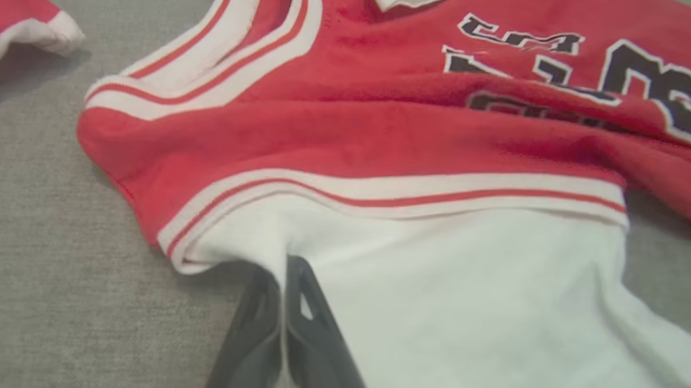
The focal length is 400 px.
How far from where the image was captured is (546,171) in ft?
0.480

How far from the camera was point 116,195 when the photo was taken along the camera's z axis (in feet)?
0.400

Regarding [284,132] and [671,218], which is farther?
[671,218]

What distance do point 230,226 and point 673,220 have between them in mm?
173

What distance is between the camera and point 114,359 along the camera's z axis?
0.094 metres

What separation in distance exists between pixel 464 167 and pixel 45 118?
15.0 centimetres

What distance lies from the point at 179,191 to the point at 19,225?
0.051 meters

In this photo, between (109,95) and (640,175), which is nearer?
(109,95)

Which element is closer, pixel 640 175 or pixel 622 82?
pixel 640 175

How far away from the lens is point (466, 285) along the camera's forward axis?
12.0 cm

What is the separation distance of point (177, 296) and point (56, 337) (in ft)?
0.109

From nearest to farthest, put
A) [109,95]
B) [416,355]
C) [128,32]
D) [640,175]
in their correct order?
[416,355] < [109,95] < [640,175] < [128,32]

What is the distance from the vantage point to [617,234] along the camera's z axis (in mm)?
141

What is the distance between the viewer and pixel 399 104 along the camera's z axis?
144 millimetres

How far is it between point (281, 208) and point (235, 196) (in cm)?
1.4

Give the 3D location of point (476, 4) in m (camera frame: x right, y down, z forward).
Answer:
(0.069, -0.101, 0.236)

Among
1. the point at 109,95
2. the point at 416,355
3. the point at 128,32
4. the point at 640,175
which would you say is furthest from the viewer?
the point at 128,32

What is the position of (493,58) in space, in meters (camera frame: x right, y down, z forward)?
(0.065, -0.059, 0.193)

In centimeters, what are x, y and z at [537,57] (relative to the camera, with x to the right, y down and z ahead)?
(8.6, -6.1, 19.8)

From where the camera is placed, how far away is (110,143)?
0.389 feet

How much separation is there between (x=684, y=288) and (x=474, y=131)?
0.097m

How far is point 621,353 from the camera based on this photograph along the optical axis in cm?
12.1

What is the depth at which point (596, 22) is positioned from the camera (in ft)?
0.786
